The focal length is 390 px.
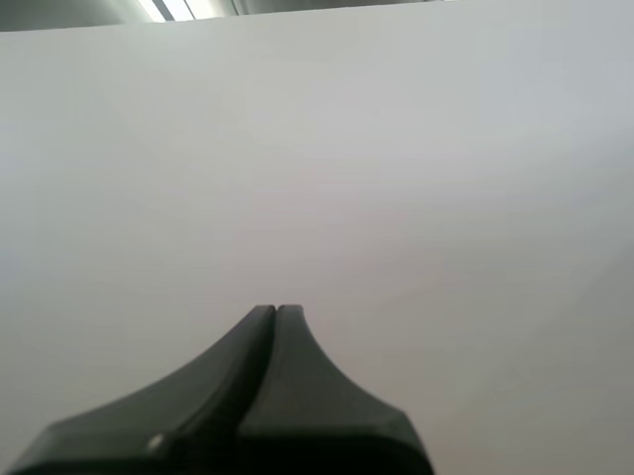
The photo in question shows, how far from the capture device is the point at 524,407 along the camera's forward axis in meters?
0.534

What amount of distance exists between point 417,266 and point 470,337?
4.87 inches

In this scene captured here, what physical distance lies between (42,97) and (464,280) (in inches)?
25.86

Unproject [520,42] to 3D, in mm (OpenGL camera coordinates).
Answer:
(282, 280, -548)

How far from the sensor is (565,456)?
1.744 ft

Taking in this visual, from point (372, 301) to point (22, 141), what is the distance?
0.549 m

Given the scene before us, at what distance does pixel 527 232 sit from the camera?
0.542 metres

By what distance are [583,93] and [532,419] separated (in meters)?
0.469

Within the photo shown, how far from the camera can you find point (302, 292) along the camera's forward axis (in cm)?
53.7

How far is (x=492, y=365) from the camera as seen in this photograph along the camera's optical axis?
53.5 centimetres

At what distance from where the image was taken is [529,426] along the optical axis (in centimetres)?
53.3

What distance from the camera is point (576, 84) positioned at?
1.786 feet

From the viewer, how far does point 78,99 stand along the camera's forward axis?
0.549 meters

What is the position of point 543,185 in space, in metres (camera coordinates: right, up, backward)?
(0.312, 0.073, -0.545)

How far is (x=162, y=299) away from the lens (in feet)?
1.756

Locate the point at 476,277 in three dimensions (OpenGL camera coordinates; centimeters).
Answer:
(21.4, -5.8, -53.9)

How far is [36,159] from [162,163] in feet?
0.586

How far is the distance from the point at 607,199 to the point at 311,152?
0.429 m
